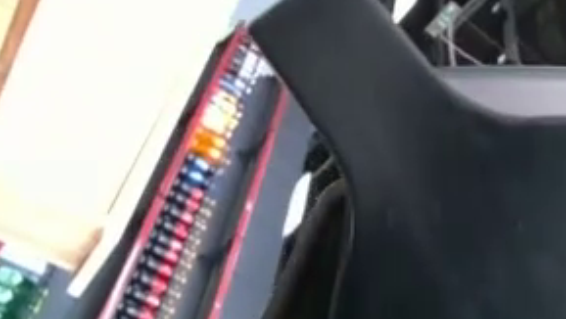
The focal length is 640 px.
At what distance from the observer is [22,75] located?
76.4cm

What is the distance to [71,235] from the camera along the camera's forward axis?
3.067 ft

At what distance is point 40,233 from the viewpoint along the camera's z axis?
3.092ft

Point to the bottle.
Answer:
(208,143)

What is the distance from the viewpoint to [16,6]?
2.318ft

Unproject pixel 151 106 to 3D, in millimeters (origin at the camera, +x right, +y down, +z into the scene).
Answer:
(-144, -59, 783)

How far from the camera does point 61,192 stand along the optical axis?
0.888 meters

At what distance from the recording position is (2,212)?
0.924 m

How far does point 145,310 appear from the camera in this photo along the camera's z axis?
9.148 feet

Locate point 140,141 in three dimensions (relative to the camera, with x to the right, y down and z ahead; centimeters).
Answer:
(-16.4, -1.9, 81.6)

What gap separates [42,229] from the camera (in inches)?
36.85
